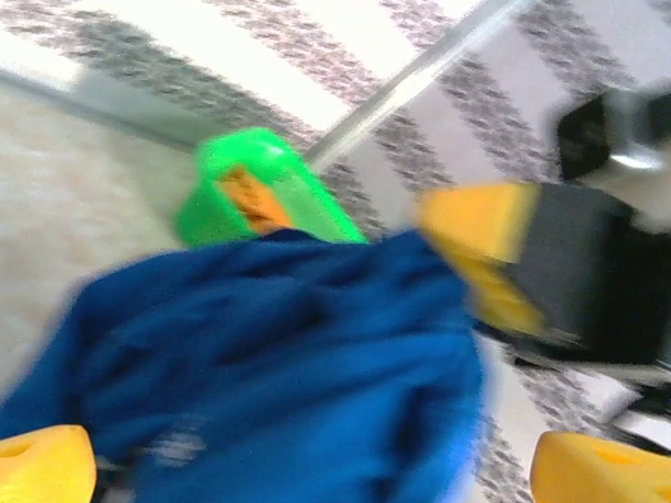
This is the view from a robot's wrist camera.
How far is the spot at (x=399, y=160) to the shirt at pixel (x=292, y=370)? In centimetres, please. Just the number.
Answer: 72.6
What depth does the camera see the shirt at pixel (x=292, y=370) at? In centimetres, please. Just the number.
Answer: 16.4
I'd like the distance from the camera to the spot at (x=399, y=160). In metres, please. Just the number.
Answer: 0.853
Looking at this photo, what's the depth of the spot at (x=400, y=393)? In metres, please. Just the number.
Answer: 0.167
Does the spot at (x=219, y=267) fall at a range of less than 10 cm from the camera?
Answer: nope
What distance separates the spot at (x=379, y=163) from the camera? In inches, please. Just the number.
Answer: 34.3
